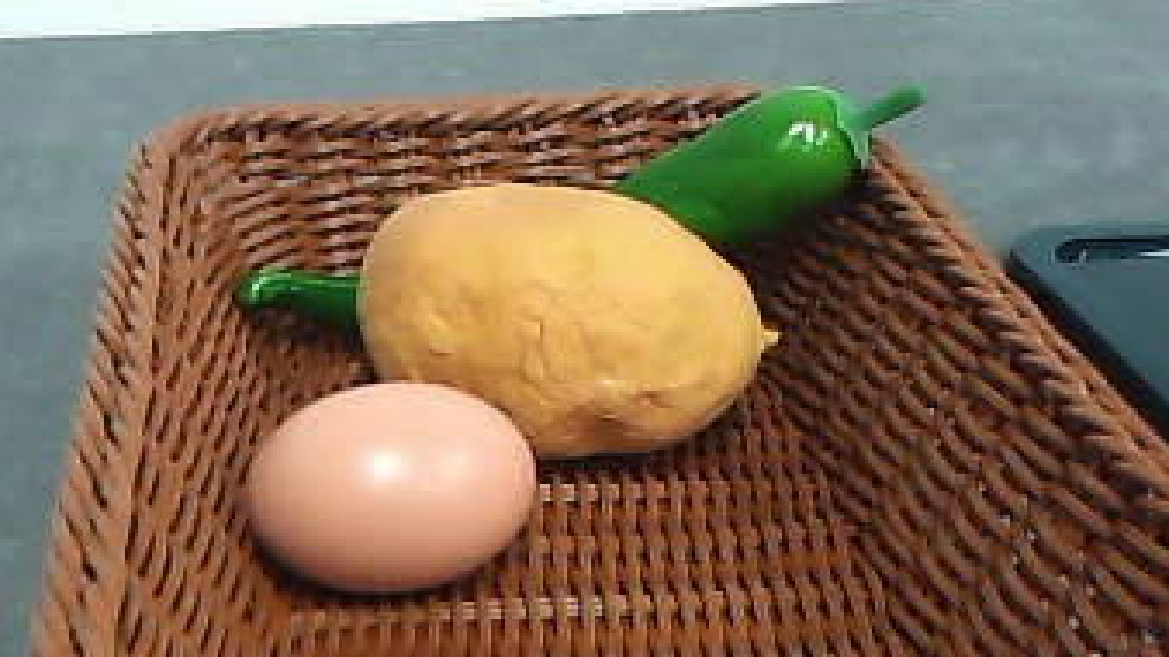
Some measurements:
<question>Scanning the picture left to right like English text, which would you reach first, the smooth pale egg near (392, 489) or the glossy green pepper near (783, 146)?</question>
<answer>the smooth pale egg</answer>
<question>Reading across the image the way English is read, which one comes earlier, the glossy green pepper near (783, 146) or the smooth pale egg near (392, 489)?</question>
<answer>the smooth pale egg</answer>
